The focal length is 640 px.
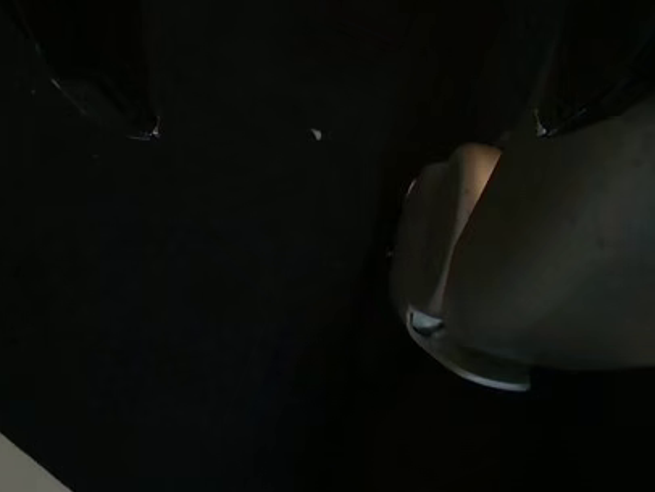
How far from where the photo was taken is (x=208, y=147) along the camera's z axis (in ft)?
1.97

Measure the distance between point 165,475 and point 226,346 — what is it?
0.12 meters

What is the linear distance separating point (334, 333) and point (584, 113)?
0.50 metres

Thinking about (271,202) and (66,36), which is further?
(271,202)

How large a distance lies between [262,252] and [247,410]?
5.60 inches

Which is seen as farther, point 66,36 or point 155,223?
point 155,223

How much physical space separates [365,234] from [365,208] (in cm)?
2.5

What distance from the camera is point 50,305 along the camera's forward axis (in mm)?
576

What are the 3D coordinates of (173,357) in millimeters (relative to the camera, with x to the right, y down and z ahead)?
(-139, 101, 577)

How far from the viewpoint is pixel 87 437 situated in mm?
563

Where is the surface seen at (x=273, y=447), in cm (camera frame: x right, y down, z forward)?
(-4.8, 17.8, 57.3)

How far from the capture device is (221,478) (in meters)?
0.57

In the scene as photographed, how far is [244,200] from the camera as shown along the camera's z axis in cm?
59.9

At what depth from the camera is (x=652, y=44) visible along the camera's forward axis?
0.265 feet

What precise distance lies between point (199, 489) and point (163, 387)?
92mm

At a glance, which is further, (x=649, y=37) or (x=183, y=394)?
(x=183, y=394)

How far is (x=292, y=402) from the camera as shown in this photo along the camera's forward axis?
579 mm

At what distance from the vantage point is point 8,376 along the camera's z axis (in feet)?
1.85

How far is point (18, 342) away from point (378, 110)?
0.40 meters

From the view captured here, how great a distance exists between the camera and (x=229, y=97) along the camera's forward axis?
60.2 centimetres

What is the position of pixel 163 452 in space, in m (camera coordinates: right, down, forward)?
(-0.144, 0.182, 0.566)
